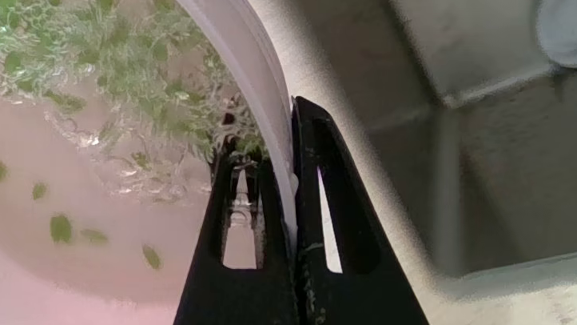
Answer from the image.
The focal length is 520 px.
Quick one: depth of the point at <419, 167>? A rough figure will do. Around 38 centimeters.
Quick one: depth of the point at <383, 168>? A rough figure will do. Around 32 centimeters.
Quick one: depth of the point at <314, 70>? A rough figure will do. Around 30 centimeters.
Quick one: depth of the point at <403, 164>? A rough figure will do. Around 35 centimeters.
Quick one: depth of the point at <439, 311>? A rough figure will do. Around 33 centimeters.
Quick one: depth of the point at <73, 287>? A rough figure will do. Around 19 centimeters.
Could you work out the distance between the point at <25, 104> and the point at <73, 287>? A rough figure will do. Around 7 centimeters.
